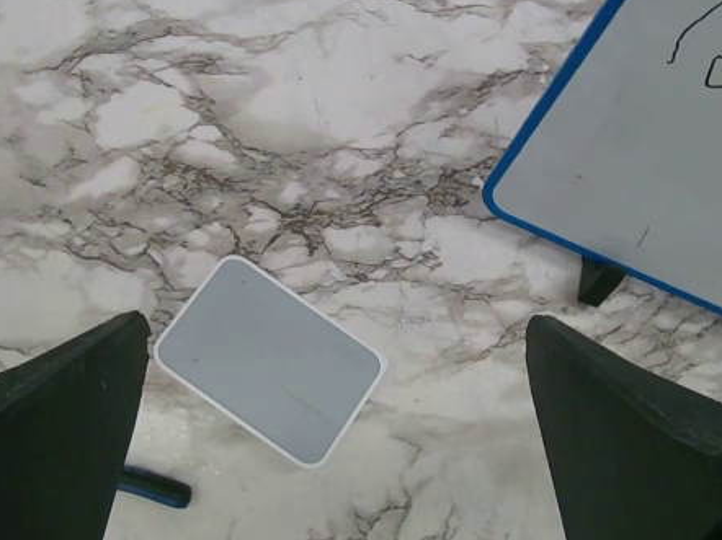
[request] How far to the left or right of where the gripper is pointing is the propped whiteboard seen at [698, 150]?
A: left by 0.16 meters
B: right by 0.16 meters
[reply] B
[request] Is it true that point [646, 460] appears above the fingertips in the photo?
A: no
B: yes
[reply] A
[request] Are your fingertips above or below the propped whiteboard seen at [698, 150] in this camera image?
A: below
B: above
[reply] A
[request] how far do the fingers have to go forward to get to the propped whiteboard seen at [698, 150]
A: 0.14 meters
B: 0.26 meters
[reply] A
